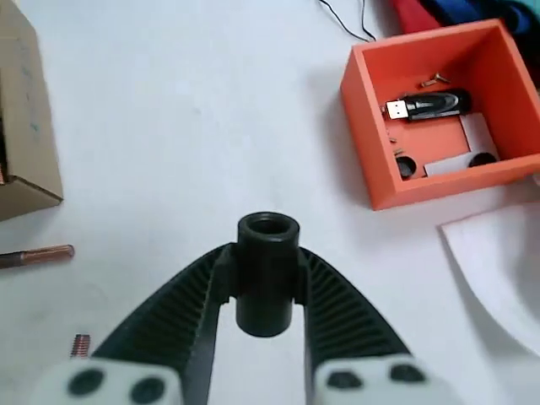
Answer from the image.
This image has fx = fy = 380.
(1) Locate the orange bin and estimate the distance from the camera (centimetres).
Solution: 371,136, 24 cm
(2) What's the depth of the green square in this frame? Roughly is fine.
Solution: I can't see the green square here.
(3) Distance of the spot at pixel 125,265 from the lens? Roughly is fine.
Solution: About 25 cm.
